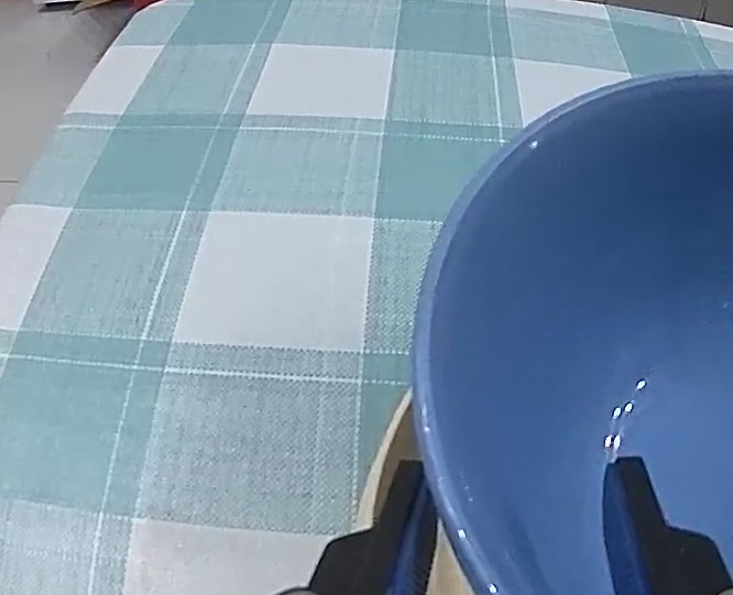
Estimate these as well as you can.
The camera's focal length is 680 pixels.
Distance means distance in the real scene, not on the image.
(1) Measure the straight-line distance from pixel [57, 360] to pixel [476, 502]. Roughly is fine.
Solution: 211 mm
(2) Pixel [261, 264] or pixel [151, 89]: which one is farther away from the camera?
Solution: pixel [151, 89]
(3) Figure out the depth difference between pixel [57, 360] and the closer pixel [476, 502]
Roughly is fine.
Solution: 155 mm
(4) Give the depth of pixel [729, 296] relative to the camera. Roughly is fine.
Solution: 171 mm
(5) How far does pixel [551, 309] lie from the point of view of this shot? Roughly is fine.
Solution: 151 mm
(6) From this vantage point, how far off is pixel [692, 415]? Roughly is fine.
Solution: 166 mm
